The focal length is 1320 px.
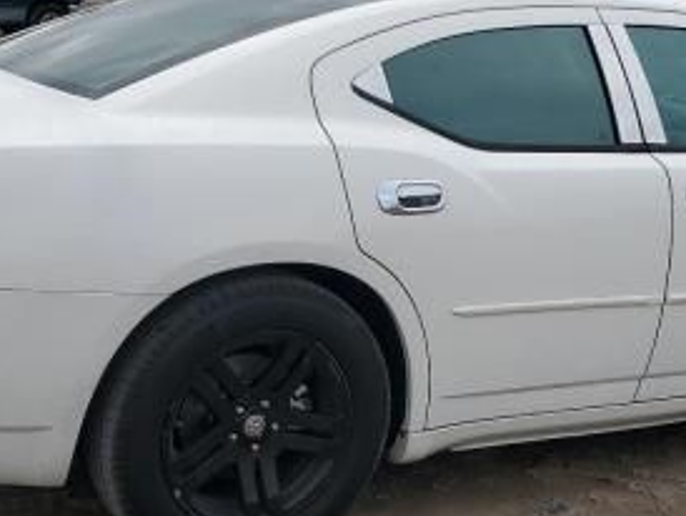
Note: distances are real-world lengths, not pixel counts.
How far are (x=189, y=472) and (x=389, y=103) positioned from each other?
3.55 ft

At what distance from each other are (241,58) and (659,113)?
1.33m

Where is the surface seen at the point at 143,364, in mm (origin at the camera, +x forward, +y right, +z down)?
(3112, -465, 249)

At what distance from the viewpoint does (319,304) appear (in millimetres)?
3294

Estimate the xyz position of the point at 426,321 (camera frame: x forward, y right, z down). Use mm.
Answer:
(3469, 222, 168)

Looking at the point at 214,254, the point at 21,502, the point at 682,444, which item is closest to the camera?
the point at 214,254

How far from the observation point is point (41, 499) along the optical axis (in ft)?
12.5

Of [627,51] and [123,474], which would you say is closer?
[123,474]

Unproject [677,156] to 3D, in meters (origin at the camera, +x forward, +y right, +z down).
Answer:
(3.90, 1.00, -0.30)

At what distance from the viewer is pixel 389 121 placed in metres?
3.46

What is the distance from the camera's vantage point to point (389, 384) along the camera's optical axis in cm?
347

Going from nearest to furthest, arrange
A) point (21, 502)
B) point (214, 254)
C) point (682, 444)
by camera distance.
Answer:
point (214, 254), point (21, 502), point (682, 444)

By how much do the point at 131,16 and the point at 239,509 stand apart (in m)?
1.59

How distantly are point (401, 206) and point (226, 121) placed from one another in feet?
1.63

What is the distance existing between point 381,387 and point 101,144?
96 centimetres

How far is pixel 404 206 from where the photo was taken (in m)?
3.39

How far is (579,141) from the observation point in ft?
12.4

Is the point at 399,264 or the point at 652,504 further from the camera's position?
the point at 652,504

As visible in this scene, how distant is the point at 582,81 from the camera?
3.85 meters

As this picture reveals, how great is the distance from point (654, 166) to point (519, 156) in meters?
0.47

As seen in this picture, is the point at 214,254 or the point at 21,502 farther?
the point at 21,502

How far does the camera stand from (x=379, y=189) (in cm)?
336

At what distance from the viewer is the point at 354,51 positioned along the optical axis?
3.49 meters
